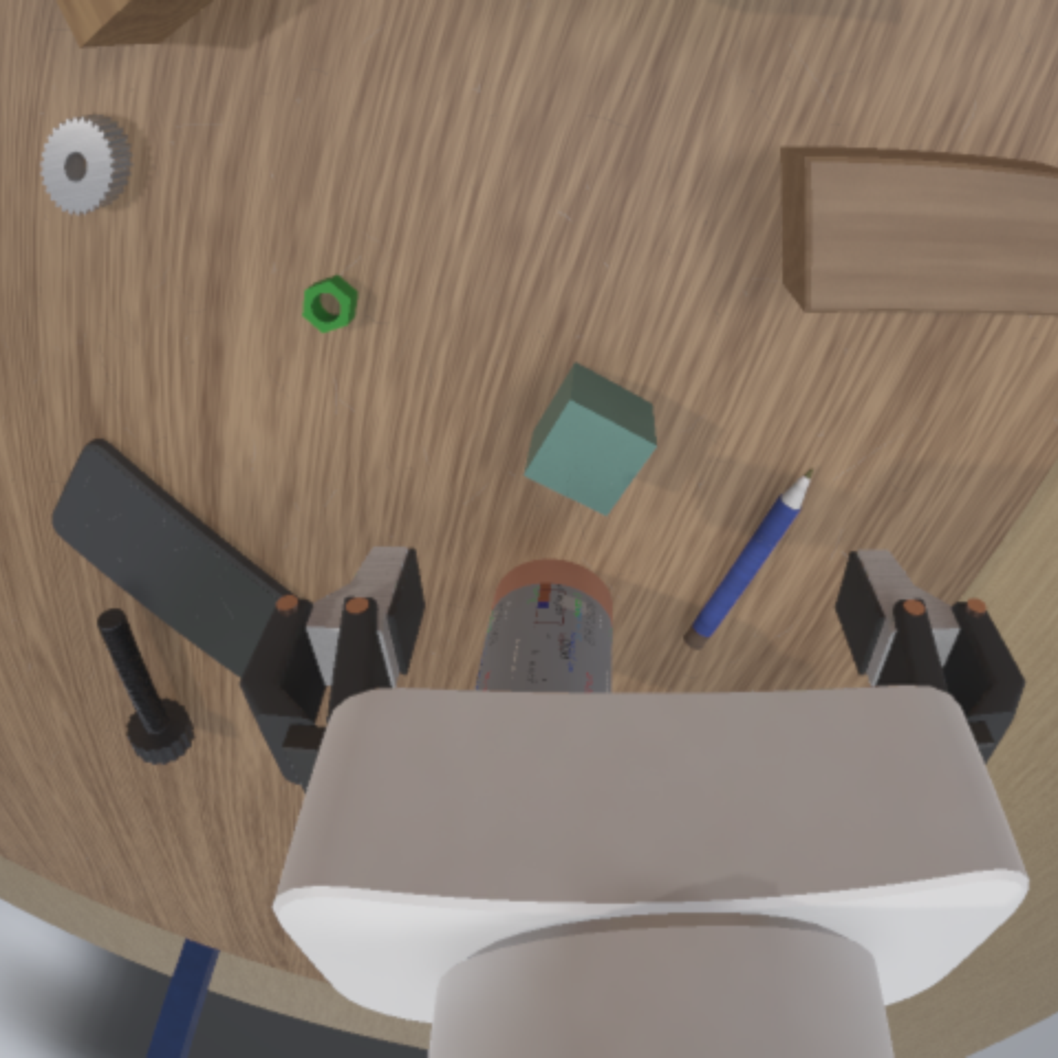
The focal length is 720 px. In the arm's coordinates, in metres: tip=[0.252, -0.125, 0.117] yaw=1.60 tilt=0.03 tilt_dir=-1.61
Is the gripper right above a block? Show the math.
Block: at (591, 439)
Going straight down, the gripper lands at: (630, 438)
Error right in the image: about -0.012 m
Error up in the image: about -0.001 m
Image right, in the arm's axes = (cos(yaw), sin(yaw)) = (cos(1.60), sin(1.60)) = (-0.029, 1.000)
Image up, in the arm's axes = (-sin(yaw), cos(yaw)) = (-1.000, -0.029)
Move = error right * image right + error up * image up = -0.012 * (-0.029, 1.000) + (-0.001) * (-1.000, -0.029) = (0.001, -0.012) m
New position = tip + move = (0.252, -0.125) + (0.001, -0.012) = (0.253, -0.137) m
Distance to move = sqrt(0.001^2 + (-0.012)^2) = 0.012 m
Lined up (within 0.02 m)? 0.012 < 0.02, so yes
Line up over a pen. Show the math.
Pen: at (748, 563)
Going straight down, the gripper lands at: (630, 438)
Error right in the image: about 0.047 m
Error up in the image: about -0.062 m
Image right, in the arm's axes = (cos(yaw), sin(yaw)) = (cos(1.60), sin(1.60)) = (-0.029, 1.000)
Image up, in the arm's axes = (-sin(yaw), cos(yaw)) = (-1.000, -0.029)
Move = error right * image right + error up * image up = 0.047 * (-0.029, 1.000) + (-0.062) * (-1.000, -0.029) = (0.061, 0.049) m
New position = tip + move = (0.252, -0.125) + (0.061, 0.049) = (0.313, -0.076) m
Distance to move = sqrt(0.061^2 + 0.049^2) = 0.078 m
Lined up before moving (within 0.02 m)? 0.078 >= 0.02, so no
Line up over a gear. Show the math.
Gear: at (102, 159)
Going straight down, the gripper lands at: (630, 438)
Error right in the image: about -0.173 m
Error up in the image: about 0.097 m
Image right, in the arm's axes = (cos(yaw), sin(yaw)) = (cos(1.60), sin(1.60)) = (-0.029, 1.000)
Image up, in the arm's axes = (-sin(yaw), cos(yaw)) = (-1.000, -0.029)
Move = error right * image right + error up * image up = -0.173 * (-0.029, 1.000) + 0.097 * (-1.000, -0.029) = (-0.092, -0.176) m
New position = tip + move = (0.252, -0.125) + (-0.092, -0.176) = (0.160, -0.301) m
Distance to move = sqrt((-0.092)^2 + (-0.176)^2) = 0.199 m
Lined up before moving (within 0.02 m)? 0.199 >= 0.02, so no
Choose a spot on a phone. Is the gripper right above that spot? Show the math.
Phone: at (164, 556)
Going straight down, the gripper lands at: (630, 438)
Error right in the image: about -0.198 m
Error up in the image: about -0.069 m
Image right, in the arm's axes = (cos(yaw), sin(yaw)) = (cos(1.60), sin(1.60)) = (-0.029, 1.000)
Image up, in the arm's axes = (-sin(yaw), cos(yaw)) = (-1.000, -0.029)
Move = error right * image right + error up * image up = -0.198 * (-0.029, 1.000) + (-0.069) * (-1.000, -0.029) = (0.075, -0.196) m
New position = tip + move = (0.252, -0.125) + (0.075, -0.196) = (0.327, -0.321) m
Distance to move = sqrt(0.075^2 + (-0.196)^2) = 0.210 m
Lined up (within 0.02 m)? 0.210 >= 0.02, so no
